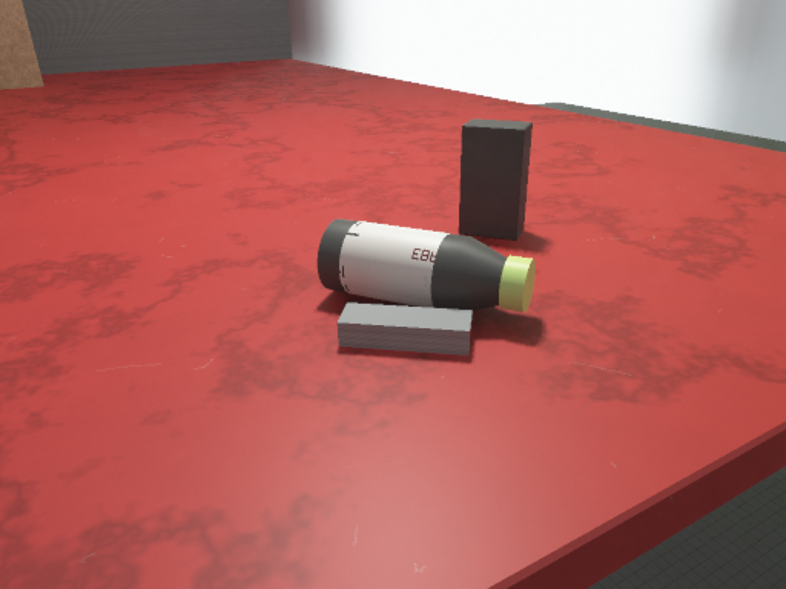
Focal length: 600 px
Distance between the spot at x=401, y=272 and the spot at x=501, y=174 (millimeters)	145 mm
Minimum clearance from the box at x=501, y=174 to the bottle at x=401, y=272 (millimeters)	98 mm
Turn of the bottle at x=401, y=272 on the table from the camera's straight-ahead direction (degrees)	65°
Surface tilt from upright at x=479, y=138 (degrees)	0°
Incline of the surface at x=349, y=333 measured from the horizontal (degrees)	90°
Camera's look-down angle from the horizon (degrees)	26°
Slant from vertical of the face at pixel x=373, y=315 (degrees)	90°
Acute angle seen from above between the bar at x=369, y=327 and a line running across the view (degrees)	9°
